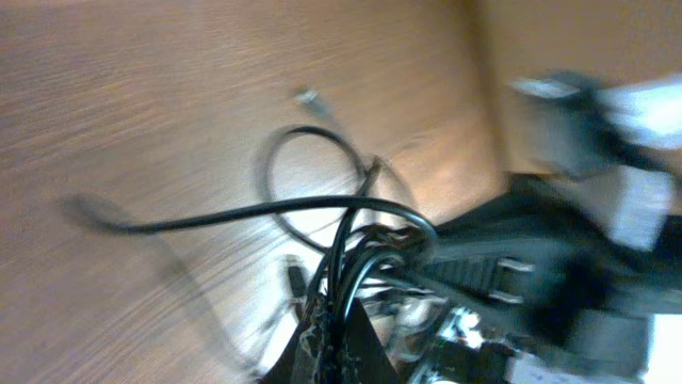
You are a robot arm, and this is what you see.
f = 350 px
<question>Find the depth of pixel (247, 251).</question>
<answer>37 cm</answer>
<question>Quick one: pixel (428, 127) or pixel (306, 364), which is farther out from the camera?</question>
<answer>pixel (428, 127)</answer>
<question>Depth-wise, pixel (339, 192) or pixel (182, 28): which comes first?</question>
<answer>pixel (182, 28)</answer>
<question>is pixel (494, 123) behind pixel (46, 323) depth-wise</question>
<answer>yes</answer>
<question>Pixel (46, 323) to pixel (306, 364), how far?</question>
<answer>29 cm</answer>
